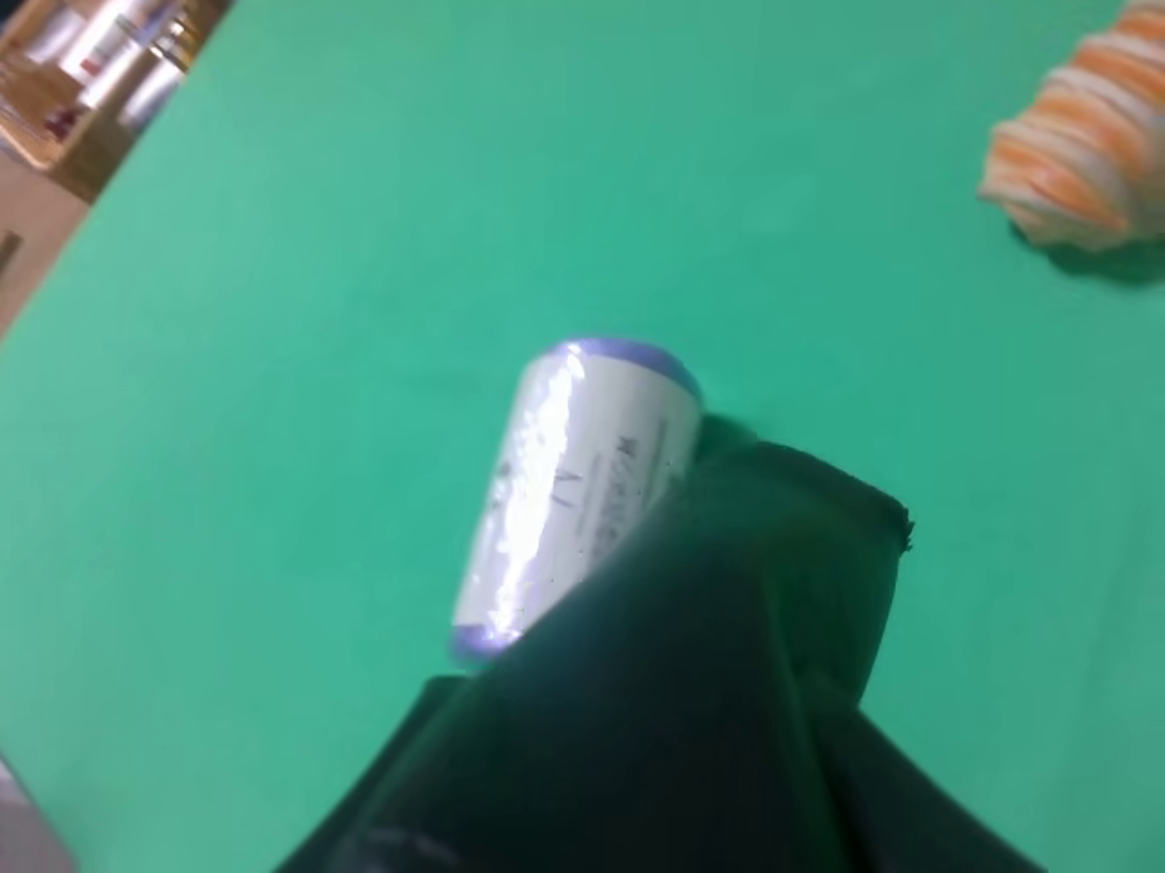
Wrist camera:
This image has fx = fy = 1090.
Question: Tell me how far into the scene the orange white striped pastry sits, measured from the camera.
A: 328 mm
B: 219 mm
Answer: A: 328 mm

